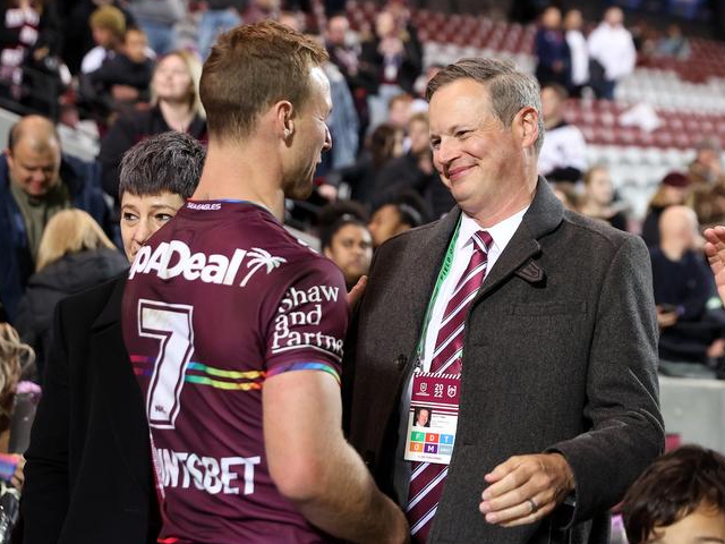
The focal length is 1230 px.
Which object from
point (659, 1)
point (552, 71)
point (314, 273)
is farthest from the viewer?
point (659, 1)

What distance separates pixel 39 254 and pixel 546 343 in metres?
3.68

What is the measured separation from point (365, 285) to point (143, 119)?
4.01m

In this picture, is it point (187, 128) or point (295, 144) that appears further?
point (187, 128)

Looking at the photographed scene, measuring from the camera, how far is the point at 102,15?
31.2 feet

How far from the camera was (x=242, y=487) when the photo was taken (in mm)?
2104

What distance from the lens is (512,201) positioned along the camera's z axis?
8.93ft

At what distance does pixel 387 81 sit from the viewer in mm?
12380

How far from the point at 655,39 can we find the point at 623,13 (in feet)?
8.79

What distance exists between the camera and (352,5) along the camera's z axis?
19619 millimetres

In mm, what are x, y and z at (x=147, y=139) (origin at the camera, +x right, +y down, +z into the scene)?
(-524, -322, 2992)

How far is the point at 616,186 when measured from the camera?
46.5 feet

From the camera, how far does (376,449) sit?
263 cm

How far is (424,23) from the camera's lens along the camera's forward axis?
21151 mm

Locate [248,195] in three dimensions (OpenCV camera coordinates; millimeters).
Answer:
(-204, -137, 2201)

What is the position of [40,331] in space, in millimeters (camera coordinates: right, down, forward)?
(-1374, 254, 5230)

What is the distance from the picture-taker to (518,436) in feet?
8.24

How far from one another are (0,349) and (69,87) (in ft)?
20.3

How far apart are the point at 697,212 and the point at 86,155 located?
426 centimetres

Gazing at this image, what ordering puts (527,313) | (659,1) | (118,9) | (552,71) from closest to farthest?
1. (527,313)
2. (118,9)
3. (552,71)
4. (659,1)

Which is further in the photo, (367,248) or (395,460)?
(367,248)

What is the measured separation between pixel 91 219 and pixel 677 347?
3644 mm
